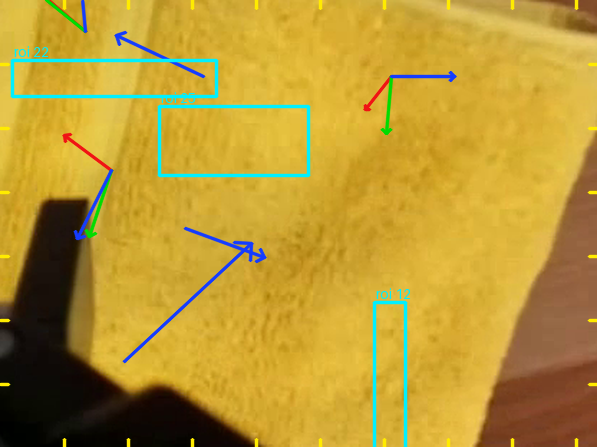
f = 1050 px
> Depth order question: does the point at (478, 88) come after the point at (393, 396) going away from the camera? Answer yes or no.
No.
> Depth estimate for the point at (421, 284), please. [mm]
269
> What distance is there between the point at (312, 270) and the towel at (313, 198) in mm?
20
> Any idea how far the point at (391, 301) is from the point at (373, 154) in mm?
41
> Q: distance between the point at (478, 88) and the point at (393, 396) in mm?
87
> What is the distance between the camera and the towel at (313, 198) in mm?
259
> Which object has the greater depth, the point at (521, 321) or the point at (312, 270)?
point at (521, 321)
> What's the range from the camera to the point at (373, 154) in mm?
254
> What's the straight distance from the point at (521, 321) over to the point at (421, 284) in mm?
60
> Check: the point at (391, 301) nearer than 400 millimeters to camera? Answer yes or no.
Yes.
